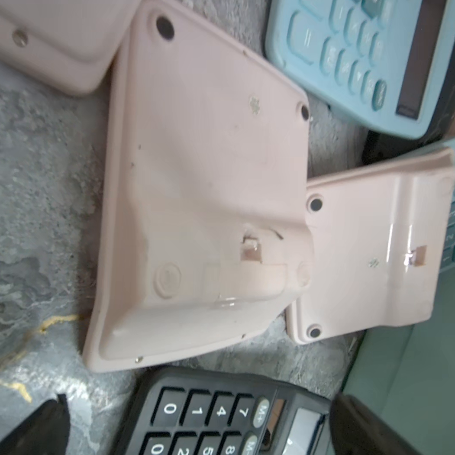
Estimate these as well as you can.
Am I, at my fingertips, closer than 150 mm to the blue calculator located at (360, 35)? no
